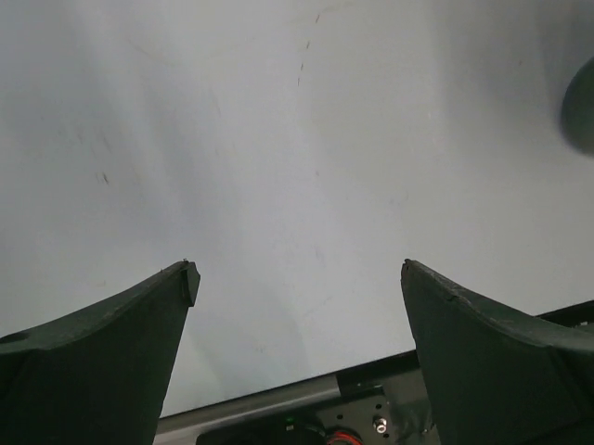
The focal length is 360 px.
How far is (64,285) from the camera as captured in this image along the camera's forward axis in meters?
0.32

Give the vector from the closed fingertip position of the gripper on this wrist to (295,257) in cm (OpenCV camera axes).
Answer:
(-0.2, 1.1, 17.2)

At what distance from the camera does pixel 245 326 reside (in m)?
0.34

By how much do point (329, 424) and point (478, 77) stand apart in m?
0.35

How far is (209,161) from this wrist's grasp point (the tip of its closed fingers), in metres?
0.17

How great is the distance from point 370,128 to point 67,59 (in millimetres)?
235

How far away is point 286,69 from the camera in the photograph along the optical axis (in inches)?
10.85

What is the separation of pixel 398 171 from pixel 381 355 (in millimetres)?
183

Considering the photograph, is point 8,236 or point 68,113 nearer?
point 68,113

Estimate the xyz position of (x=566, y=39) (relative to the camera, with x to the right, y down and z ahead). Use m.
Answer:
(0.208, -0.145, 0.281)

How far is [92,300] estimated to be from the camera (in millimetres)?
322

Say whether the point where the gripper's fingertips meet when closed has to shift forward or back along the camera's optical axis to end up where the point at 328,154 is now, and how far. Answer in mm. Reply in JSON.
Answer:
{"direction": "forward", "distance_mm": 147}

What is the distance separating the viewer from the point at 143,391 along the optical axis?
103 mm

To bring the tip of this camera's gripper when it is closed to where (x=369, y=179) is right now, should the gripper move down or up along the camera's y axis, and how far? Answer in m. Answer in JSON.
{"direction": "up", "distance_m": 0.056}

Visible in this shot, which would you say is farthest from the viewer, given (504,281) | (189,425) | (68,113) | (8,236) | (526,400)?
(189,425)

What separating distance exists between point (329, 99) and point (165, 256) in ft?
0.62

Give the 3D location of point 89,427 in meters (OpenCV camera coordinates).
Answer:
(-0.046, 0.044, 0.078)

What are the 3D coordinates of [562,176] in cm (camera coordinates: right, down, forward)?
(23.0, -4.3, 31.4)

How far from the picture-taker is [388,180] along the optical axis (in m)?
0.31

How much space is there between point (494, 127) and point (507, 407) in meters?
0.28

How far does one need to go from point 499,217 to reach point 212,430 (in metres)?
0.35

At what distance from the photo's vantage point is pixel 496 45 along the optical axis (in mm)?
279

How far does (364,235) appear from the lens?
320 millimetres

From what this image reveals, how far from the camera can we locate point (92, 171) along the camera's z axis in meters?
0.29

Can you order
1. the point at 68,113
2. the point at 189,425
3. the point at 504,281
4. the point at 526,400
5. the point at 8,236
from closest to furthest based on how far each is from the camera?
the point at 526,400 → the point at 68,113 → the point at 8,236 → the point at 504,281 → the point at 189,425

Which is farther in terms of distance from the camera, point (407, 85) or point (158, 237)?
point (158, 237)
